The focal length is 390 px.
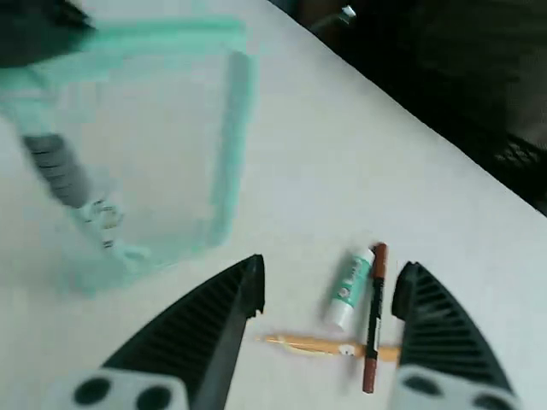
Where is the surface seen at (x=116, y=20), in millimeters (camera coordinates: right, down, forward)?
(-178, -209, 453)

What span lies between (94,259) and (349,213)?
235 millimetres

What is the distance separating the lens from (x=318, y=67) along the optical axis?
471 millimetres

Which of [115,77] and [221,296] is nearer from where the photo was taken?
[221,296]

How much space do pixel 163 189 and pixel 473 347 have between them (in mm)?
317

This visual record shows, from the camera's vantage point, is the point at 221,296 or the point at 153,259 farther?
the point at 153,259

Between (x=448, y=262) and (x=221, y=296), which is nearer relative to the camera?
(x=221, y=296)

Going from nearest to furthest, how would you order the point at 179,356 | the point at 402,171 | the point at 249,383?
the point at 179,356
the point at 249,383
the point at 402,171

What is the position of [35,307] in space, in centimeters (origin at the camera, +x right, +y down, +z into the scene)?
(-17.8, 8.2, 29.6)

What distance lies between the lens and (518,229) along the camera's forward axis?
1.344 ft

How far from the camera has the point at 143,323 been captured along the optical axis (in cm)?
30.6

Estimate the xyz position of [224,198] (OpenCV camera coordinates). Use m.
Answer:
(-0.043, -0.002, 0.368)

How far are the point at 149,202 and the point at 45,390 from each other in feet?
0.534

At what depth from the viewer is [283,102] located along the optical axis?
438mm

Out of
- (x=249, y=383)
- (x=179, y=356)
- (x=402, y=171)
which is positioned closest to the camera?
(x=179, y=356)

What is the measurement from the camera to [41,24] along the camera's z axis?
16.1cm

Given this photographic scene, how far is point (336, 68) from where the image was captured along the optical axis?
474 mm

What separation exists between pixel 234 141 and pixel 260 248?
0.393ft

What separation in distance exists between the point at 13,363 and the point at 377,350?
27.7 cm

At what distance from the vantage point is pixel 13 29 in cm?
15.7

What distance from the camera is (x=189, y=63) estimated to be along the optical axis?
0.445 metres

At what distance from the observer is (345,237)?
0.371 meters

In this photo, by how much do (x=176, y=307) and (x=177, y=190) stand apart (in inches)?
10.77
